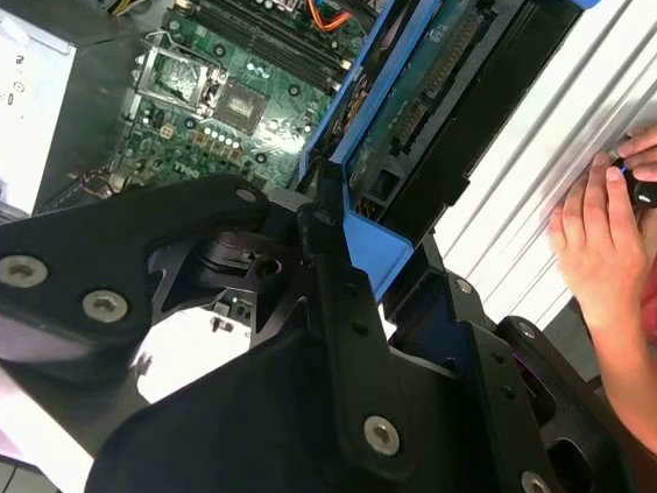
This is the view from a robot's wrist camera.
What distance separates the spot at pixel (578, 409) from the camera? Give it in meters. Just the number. 0.098
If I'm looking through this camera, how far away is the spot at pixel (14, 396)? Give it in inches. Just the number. 2.5
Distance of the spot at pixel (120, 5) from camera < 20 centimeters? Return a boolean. false
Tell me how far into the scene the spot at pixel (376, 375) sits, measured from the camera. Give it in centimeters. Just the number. 7.2
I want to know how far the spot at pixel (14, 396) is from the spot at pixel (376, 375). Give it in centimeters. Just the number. 5.1
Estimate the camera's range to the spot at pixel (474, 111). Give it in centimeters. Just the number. 11.6
